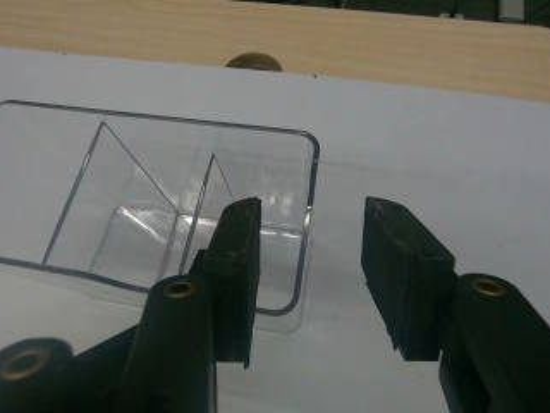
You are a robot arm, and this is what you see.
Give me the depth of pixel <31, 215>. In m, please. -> It's 0.241 m away.
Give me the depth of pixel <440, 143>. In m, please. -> It's 0.239 m away.
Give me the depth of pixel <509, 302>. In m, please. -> It's 0.065 m away.
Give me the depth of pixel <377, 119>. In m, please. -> It's 0.249 m away.
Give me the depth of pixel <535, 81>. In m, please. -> It's 0.277 m away.
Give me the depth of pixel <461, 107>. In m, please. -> It's 0.248 m away.
